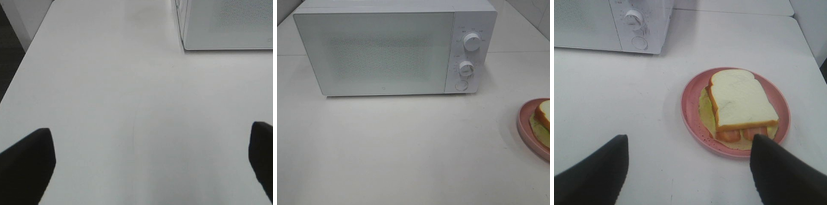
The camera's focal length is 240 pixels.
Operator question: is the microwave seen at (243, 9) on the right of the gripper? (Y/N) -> Y
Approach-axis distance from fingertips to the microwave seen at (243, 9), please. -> approximately 369 mm
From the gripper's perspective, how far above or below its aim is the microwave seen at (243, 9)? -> up: 29 mm
